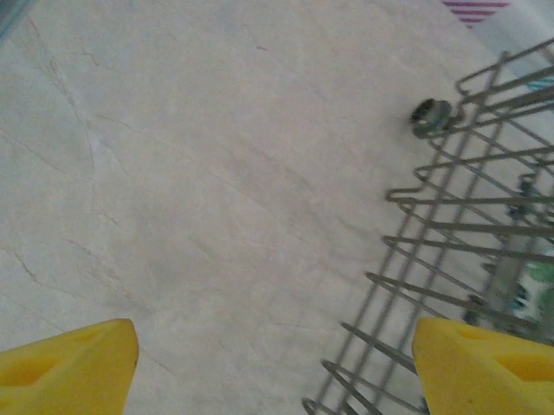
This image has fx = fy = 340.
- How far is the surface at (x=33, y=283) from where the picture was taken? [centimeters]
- 21.3 centimeters.
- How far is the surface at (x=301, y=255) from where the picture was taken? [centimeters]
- 27.1 centimeters.
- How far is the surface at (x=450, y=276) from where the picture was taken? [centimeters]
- 32.0 centimeters.
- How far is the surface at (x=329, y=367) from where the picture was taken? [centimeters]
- 27.7 centimeters.
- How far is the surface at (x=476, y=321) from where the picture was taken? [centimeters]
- 32.4 centimeters.
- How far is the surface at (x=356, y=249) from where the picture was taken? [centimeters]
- 28.7 centimeters.
